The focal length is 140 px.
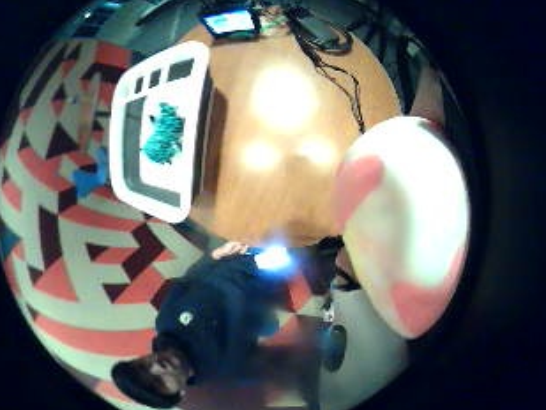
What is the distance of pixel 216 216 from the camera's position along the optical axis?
352mm

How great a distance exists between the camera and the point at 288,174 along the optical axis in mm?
308

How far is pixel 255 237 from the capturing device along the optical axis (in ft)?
1.201

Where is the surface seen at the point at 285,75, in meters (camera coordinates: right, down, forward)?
(0.046, -0.290, 0.232)

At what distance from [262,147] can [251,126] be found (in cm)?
5.5

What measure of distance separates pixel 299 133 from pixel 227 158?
17.6 cm

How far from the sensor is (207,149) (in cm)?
29.5

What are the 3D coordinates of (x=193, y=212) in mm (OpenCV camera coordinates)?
(-228, 26, 353)

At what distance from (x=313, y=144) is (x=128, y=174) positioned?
515 mm

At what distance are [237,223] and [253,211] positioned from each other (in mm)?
58

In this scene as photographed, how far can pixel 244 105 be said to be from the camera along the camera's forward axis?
25.9cm

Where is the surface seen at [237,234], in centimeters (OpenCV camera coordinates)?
(-9.5, 8.2, 36.6)

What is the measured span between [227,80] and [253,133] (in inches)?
6.25

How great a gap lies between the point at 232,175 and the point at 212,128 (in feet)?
0.426

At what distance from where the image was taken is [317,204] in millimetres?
328

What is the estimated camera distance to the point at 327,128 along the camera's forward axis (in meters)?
0.272

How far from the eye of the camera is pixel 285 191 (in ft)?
1.054

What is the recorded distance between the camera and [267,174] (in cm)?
31.0

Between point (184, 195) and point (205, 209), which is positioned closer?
point (184, 195)

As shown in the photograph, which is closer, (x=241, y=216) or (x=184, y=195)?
(x=184, y=195)
